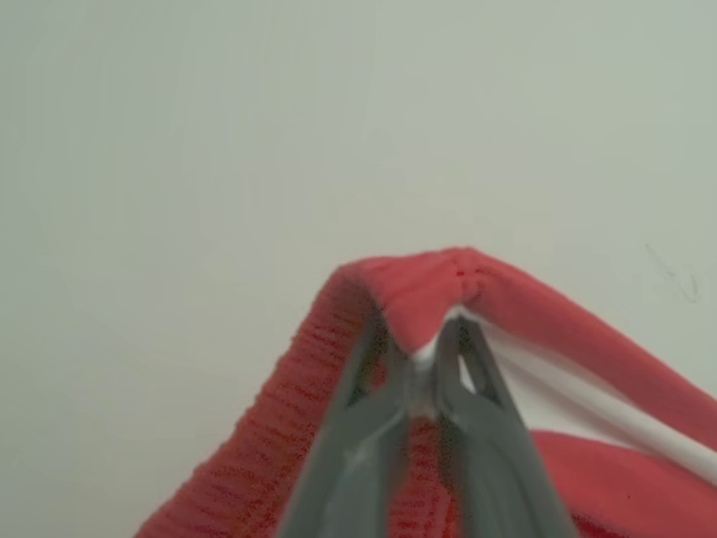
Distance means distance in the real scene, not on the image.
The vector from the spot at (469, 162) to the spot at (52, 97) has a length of 24.5 cm.
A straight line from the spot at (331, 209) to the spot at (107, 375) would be 15.8 cm long.
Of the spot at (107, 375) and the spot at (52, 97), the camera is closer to the spot at (107, 375).
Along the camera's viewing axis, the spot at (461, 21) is 38.8 cm out.
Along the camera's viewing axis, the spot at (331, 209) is 36.8 cm out.
